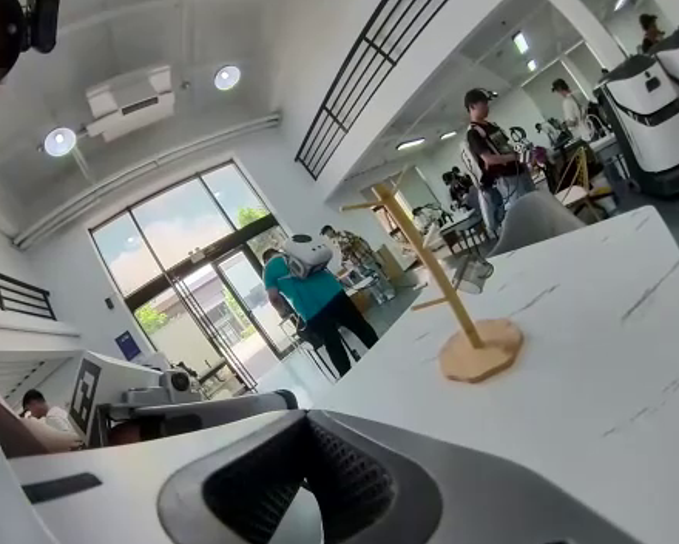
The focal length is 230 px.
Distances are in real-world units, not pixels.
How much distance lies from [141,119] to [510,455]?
533.2 cm

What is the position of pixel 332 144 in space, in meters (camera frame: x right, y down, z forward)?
(-0.095, -2.531, 4.441)

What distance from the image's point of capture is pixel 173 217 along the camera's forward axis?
3973 mm

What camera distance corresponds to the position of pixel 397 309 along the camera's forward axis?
3.200 m

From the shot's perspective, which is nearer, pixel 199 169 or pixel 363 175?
pixel 199 169

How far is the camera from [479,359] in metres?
0.352

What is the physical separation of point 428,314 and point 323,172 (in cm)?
496.6

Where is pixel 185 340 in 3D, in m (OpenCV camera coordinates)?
(-2.780, 1.194, 3.558)

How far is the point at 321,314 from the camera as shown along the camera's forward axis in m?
2.014

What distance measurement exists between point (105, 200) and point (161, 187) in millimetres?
1126

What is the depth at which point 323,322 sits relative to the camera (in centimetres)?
203.4

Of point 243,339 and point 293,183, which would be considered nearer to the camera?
point 243,339

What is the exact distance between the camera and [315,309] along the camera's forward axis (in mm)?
1978

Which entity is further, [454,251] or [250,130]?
[250,130]

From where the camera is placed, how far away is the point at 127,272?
330.4 centimetres

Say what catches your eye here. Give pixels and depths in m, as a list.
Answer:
- cup (480,278): 0.369 m
- mug tree (437,282): 0.378 m

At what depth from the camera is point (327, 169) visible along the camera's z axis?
4.865 m

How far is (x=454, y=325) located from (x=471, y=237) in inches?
132.48
